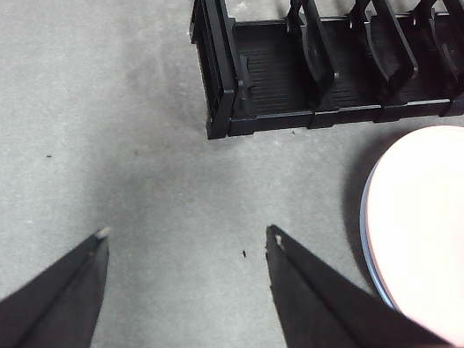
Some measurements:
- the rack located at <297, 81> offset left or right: 4.1 in to the right
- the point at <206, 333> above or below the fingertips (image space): below
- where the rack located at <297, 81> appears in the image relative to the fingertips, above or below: above
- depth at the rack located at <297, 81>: 15.1 in
